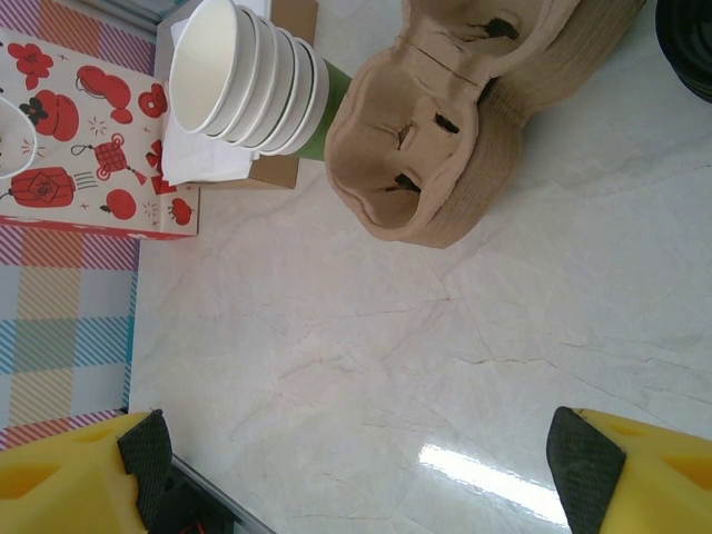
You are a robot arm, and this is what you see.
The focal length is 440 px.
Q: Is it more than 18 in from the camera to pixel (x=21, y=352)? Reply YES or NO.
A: YES
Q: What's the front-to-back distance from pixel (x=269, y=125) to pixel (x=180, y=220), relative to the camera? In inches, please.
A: 12.2
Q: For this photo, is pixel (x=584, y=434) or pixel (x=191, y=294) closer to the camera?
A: pixel (x=584, y=434)
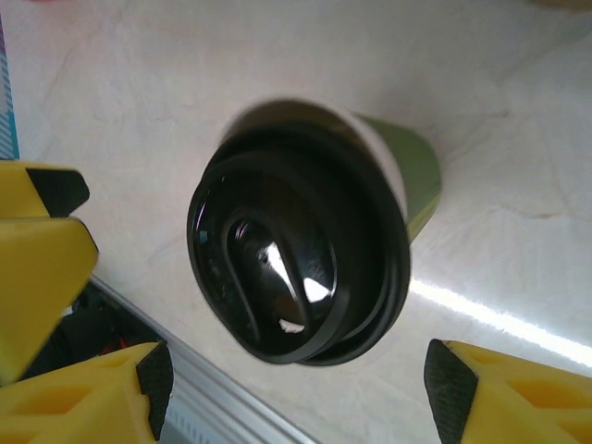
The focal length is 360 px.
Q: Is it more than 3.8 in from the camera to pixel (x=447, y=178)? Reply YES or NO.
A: YES
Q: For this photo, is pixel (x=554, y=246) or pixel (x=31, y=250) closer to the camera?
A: pixel (x=31, y=250)
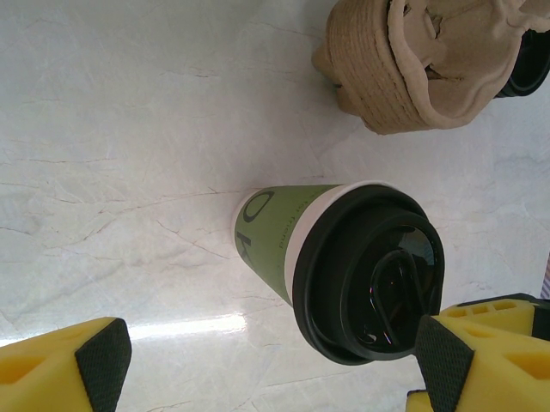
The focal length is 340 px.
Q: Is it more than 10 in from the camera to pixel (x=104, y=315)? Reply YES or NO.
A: NO
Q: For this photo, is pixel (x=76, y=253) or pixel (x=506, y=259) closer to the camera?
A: pixel (x=76, y=253)
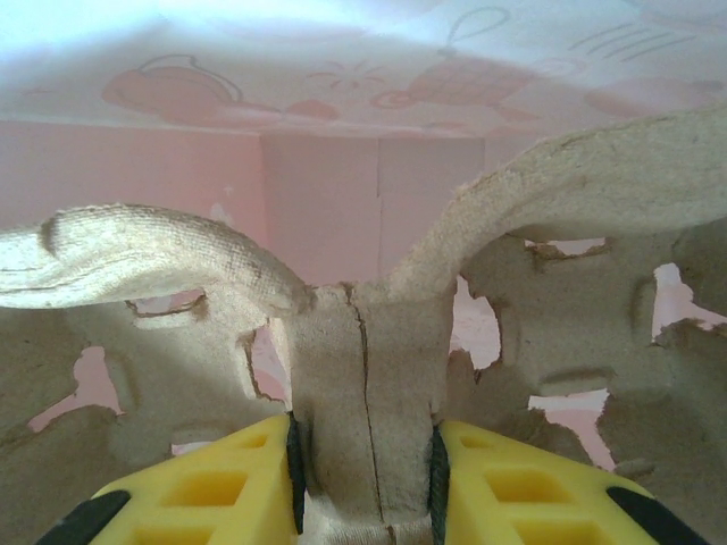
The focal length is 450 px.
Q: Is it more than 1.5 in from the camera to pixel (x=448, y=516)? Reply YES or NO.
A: YES
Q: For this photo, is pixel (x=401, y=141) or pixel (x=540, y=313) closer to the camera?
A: pixel (x=540, y=313)
